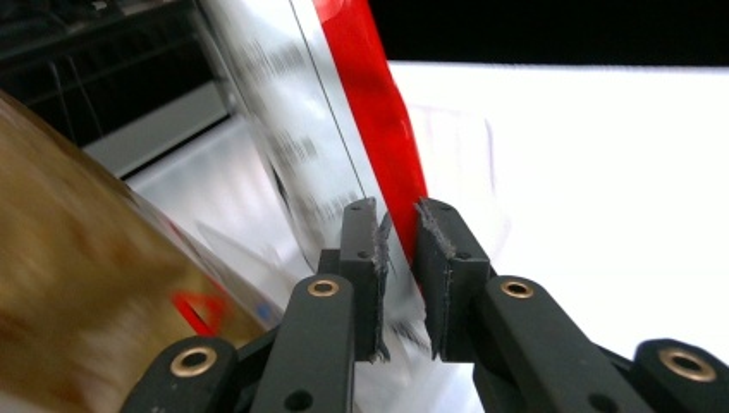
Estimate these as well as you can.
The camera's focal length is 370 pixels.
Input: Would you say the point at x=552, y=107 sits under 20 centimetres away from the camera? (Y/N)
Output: N
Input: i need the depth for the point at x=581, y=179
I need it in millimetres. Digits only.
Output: 250
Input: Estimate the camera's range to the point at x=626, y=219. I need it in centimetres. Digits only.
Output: 21.7
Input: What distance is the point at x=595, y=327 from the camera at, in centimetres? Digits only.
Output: 17.1
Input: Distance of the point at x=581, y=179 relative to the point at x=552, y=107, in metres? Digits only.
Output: 0.103
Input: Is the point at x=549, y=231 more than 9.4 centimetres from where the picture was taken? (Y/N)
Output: Y
